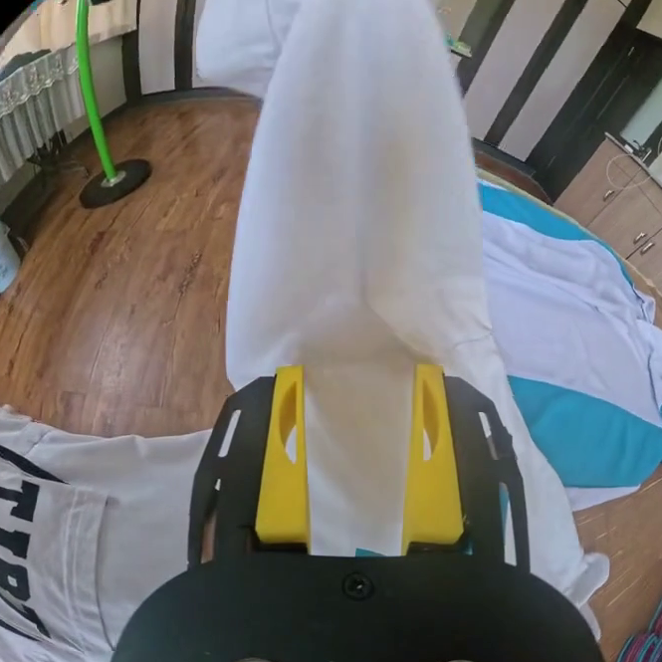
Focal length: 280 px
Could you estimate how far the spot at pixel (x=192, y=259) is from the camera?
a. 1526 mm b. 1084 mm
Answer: b. 1084 mm
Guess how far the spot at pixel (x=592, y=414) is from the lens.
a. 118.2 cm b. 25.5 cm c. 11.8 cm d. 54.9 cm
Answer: b. 25.5 cm
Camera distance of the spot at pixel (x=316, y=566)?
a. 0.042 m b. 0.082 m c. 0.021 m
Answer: a. 0.042 m
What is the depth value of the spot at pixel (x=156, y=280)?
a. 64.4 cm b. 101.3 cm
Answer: b. 101.3 cm
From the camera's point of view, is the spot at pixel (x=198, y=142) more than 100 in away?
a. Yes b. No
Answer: b. No
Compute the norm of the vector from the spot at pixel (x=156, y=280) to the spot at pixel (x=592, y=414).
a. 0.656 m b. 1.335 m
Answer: b. 1.335 m
